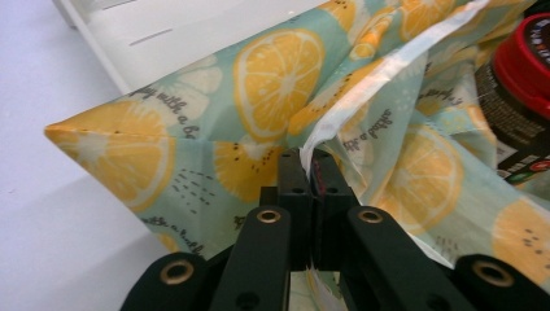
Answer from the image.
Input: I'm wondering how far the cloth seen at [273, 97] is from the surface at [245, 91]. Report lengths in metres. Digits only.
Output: 0.013
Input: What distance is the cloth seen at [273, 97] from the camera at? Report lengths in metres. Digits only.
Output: 0.118
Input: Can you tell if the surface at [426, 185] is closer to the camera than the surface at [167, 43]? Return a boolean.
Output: true
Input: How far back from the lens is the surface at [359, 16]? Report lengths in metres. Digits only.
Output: 0.132
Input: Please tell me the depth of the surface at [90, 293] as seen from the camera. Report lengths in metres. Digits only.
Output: 0.128
